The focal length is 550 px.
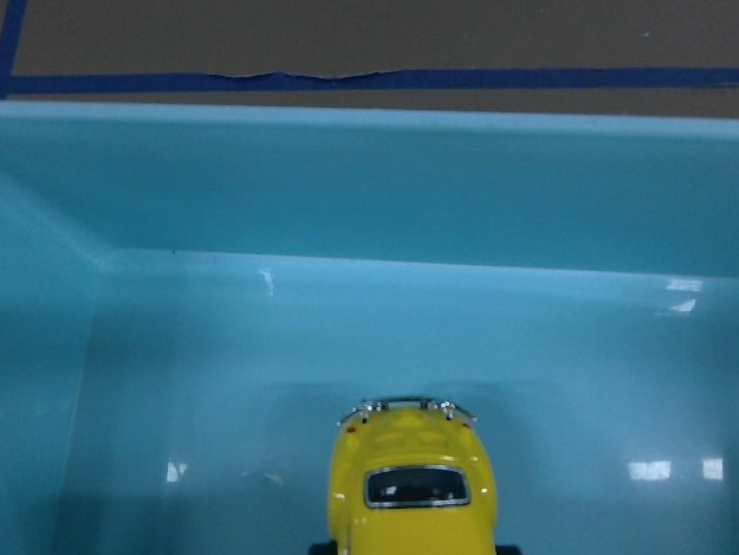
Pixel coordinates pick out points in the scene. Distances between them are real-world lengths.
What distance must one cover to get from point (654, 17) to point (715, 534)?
0.221 metres

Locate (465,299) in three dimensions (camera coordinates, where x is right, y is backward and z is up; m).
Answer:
(0.039, -0.222, -0.009)

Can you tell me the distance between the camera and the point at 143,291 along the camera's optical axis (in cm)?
23.2

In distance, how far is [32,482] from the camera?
0.201 m

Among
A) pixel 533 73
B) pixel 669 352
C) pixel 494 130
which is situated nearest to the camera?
pixel 494 130

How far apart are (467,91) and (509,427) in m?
0.147

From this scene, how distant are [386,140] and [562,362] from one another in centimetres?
12.5

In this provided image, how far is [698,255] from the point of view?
0.645 ft

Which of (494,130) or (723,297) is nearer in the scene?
(494,130)

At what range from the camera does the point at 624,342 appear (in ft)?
0.705

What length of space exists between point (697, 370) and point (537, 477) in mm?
75

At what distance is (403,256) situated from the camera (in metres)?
0.221

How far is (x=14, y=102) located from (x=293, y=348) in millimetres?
126

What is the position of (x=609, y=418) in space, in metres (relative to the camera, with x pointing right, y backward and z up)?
(0.092, -0.209, -0.054)

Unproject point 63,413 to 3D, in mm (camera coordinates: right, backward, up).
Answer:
(-121, -215, -54)

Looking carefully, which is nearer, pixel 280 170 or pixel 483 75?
pixel 280 170

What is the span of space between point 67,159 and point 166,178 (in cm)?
2.7

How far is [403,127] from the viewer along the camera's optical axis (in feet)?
0.431

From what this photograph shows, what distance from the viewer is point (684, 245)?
0.189 metres

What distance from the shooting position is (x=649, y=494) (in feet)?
0.662

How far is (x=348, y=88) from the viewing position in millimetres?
252

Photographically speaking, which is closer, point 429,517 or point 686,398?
point 429,517

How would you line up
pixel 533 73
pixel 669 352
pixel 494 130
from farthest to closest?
pixel 533 73 > pixel 669 352 > pixel 494 130
